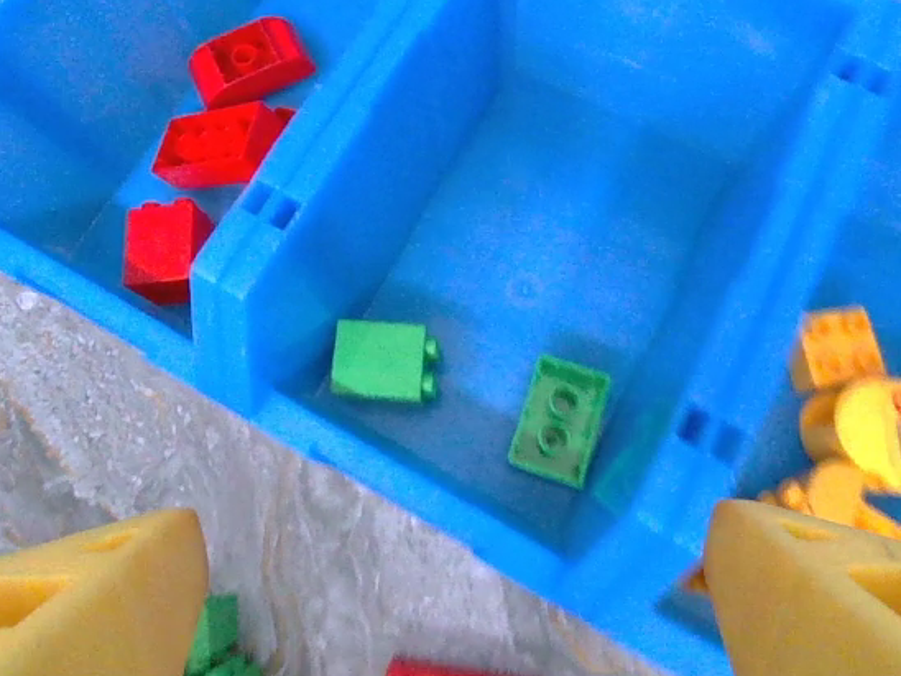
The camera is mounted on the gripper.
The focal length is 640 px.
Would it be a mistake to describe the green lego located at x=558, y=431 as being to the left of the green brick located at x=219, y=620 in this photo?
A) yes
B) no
A

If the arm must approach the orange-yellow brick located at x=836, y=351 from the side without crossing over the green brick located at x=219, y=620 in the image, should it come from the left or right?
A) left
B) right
B

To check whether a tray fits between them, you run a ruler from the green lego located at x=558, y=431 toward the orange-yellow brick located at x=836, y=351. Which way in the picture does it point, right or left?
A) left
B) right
B

